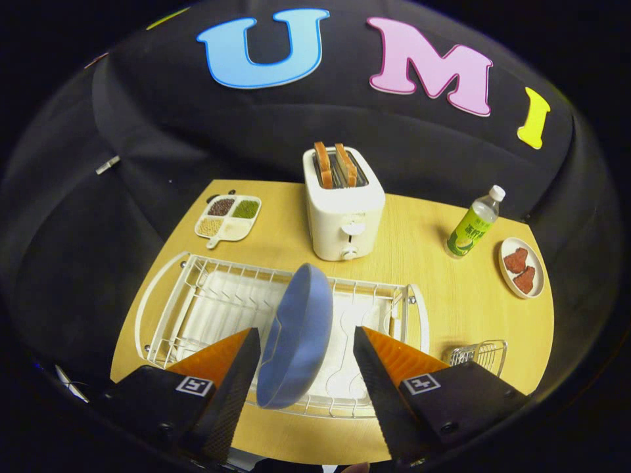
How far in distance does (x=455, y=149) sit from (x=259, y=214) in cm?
58.2

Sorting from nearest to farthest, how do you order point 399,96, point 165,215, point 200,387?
1. point 200,387
2. point 399,96
3. point 165,215

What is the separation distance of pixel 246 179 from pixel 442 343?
0.740 meters

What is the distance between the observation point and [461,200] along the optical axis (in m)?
0.603

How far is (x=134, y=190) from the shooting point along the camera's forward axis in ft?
1.877

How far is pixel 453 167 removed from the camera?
0.515 m

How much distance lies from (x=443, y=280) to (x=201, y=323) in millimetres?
487

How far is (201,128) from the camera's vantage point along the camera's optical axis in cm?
49.9

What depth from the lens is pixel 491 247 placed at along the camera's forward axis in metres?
0.431

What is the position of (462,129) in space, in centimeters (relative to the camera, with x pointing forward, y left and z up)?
(40.8, -39.8, 33.6)

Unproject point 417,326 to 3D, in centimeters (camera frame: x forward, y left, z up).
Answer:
(32.7, -18.6, -18.5)

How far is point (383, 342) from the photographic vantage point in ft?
0.370

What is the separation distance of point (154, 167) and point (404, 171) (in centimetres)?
83.6

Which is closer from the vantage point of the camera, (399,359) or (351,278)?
(399,359)

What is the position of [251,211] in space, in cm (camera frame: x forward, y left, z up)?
(51.4, 15.8, 7.3)

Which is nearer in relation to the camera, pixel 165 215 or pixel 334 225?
pixel 334 225

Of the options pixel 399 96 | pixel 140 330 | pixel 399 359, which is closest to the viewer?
pixel 399 359

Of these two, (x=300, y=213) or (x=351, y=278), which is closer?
(x=351, y=278)

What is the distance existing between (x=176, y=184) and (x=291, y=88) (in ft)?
1.908

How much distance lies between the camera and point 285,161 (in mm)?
598

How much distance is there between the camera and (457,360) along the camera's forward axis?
245 millimetres

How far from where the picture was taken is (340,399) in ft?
0.783

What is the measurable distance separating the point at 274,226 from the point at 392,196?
327 millimetres
